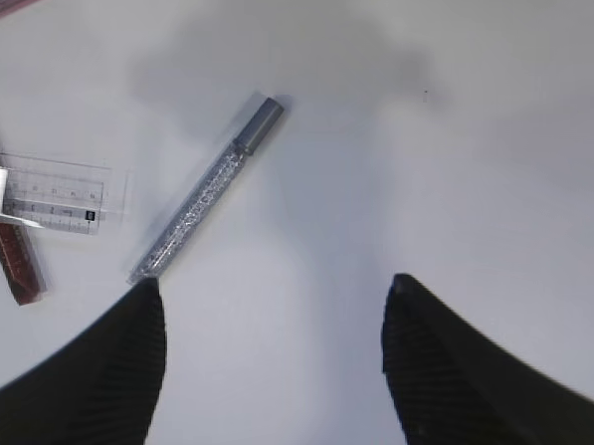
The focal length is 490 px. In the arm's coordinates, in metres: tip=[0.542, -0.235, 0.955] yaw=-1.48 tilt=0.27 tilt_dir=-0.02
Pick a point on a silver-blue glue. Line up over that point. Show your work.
Silver-blue glue: pixel (207, 191)
Going straight down, the gripper lands at: (259, 188)
Gap right in the image: about -0.029 m
Gap up in the image: about 0.001 m
Image right, in the arm's axes = (cos(yaw), sin(yaw)) = (cos(-1.48), sin(-1.48)) = (0.091, -0.996)
Image up, in the arm's axes = (-sin(yaw), cos(yaw)) = (0.996, 0.091)
Move = gap right * image right + gap up * image up = -0.029 * (0.091, -0.996) + 0.001 * (0.996, 0.091) = (-0.002, 0.029) m
Goal = tip + move = (0.542, -0.235) + (-0.002, 0.029) = (0.540, -0.206) m
Length of the move = sqrt((-0.002)^2 + 0.029^2) = 0.029 m
Lined up before the move (within 0.02 m)? 0.029 >= 0.02, so no
